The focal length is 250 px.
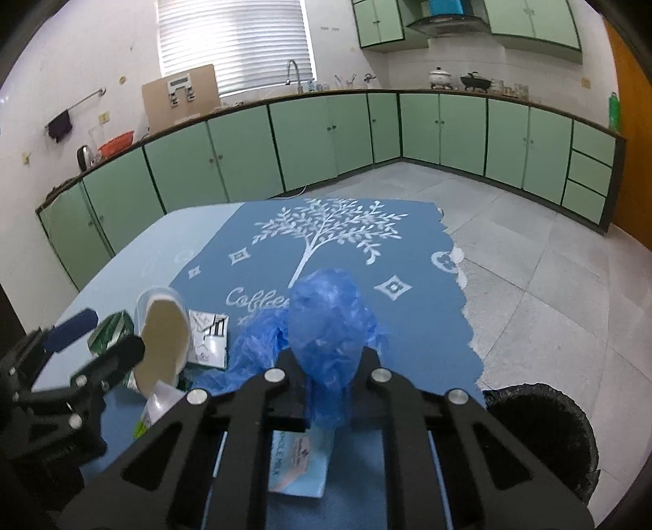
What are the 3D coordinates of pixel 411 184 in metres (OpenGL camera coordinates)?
(0.639, 0.637, -1.779)

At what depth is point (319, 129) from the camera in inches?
65.93

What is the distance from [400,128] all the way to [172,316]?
2.565 meters

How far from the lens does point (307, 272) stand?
25.2 centimetres

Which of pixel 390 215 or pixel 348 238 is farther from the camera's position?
pixel 390 215

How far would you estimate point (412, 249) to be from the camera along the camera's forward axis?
0.258m

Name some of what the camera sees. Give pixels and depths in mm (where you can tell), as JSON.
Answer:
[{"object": "blue plastic bag", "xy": [326, 322], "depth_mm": 78}, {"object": "light blue milk packet", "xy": [300, 460], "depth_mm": 90}, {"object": "black-lined bin", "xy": [541, 432]}, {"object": "blue tablecloth", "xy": [407, 318], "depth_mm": 189}]

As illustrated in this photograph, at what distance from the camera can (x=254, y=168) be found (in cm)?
156.0

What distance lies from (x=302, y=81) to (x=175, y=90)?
47.83 inches

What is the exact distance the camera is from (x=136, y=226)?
118.4 cm

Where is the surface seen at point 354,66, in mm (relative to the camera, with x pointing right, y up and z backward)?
(281, 2145, -2020)

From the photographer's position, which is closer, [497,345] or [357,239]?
[357,239]

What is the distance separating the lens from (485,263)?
95.1cm

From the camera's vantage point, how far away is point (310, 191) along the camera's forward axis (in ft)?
6.170

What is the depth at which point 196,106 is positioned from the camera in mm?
1264

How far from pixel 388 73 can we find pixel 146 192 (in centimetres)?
283.5

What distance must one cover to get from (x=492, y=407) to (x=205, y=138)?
5.709 feet

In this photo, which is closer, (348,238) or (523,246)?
(348,238)
